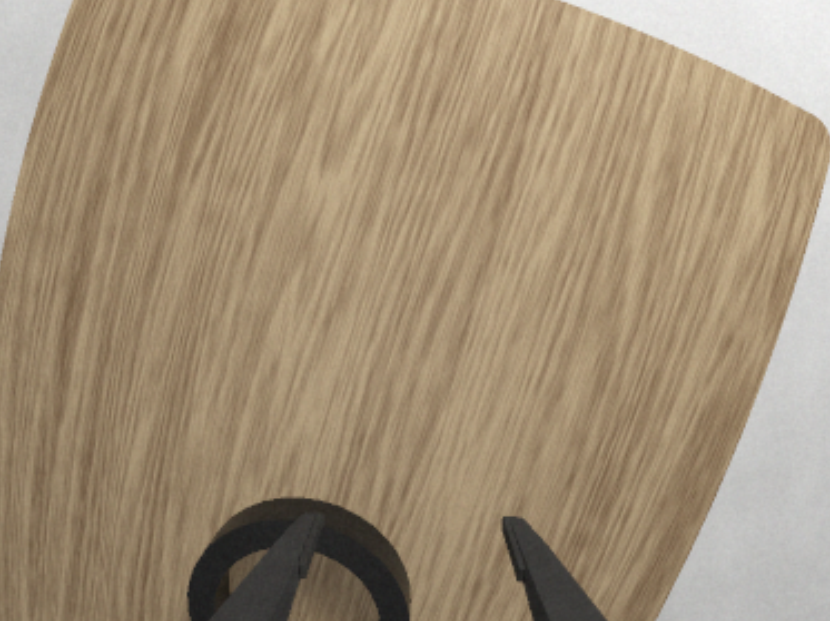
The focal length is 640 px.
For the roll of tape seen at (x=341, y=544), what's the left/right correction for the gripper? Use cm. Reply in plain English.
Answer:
Lining my fingers up with the roll of tape seen at (x=341, y=544) takes a sideways move of 3.1cm to the left.
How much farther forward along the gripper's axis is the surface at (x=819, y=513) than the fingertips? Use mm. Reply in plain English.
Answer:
The remaining forward travel before the fingers are even with the surface at (x=819, y=513) is 108mm.
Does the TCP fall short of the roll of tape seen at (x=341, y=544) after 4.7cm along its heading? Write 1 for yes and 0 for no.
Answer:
1
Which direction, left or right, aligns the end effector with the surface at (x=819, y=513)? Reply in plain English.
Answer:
In the photo, the surface at (x=819, y=513) is found to the right of the gripper.
